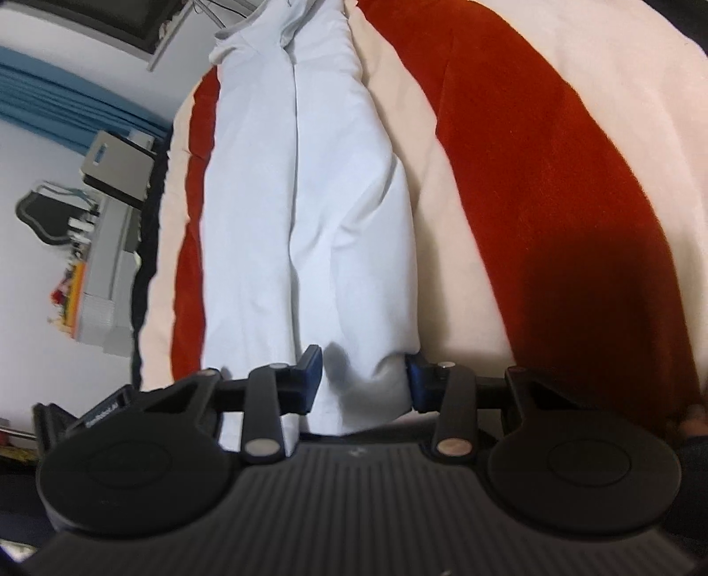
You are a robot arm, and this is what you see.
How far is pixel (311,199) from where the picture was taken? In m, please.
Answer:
0.217 metres
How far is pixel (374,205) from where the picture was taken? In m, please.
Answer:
0.165 metres
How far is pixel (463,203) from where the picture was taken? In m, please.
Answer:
0.161 metres
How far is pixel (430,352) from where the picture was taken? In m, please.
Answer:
0.158 metres
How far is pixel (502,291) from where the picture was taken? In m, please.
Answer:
0.141 metres
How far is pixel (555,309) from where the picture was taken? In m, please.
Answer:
0.122 metres
